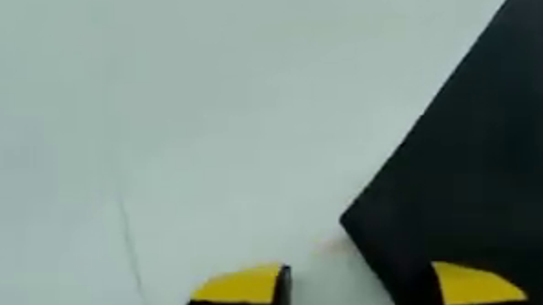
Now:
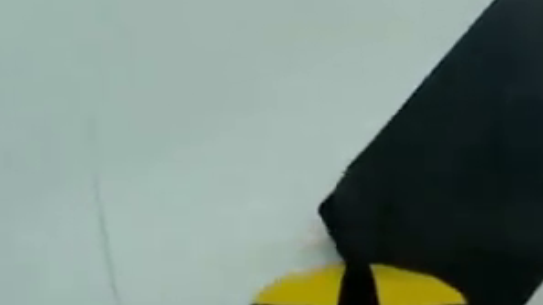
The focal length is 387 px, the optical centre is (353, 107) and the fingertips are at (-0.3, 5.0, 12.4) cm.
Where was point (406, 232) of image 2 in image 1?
[434, 229]
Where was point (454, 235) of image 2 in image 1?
[483, 231]
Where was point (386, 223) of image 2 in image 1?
[412, 220]
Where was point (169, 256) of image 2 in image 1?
[190, 254]
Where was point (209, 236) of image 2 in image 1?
[229, 234]
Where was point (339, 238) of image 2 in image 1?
[362, 239]
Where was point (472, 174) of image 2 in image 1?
[499, 169]
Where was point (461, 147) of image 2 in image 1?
[487, 141]
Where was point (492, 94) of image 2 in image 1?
[512, 88]
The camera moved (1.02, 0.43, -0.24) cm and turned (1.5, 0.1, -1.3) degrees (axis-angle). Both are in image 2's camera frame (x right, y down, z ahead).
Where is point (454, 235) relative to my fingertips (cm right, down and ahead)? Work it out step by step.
In image 1: (483, 231)
Lens distortion: too large to triangulate
Estimated depth ≈ 14.4 cm
Right of the camera ≈ 4.0 cm
Down from the camera ≈ 5.1 cm
From the fingertips = (right, down, depth) - fingertips = (4.0, 5.1, 14.4) - (-0.3, 5.0, 12.4) = (4.3, 0.1, 2.0) cm
Would the fingertips close on that exact spot? no
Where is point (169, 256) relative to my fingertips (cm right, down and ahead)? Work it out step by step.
In image 1: (190, 254)
Lens distortion: too large to triangulate
Estimated depth ≈ 13.1 cm
Right of the camera ≈ -7.2 cm
Down from the camera ≈ 5.8 cm
From the fingertips = (right, down, depth) - fingertips = (-7.2, 5.8, 13.1) - (-0.3, 5.0, 12.4) = (-6.9, 0.8, 0.7) cm
Would the fingertips close on that exact spot? no
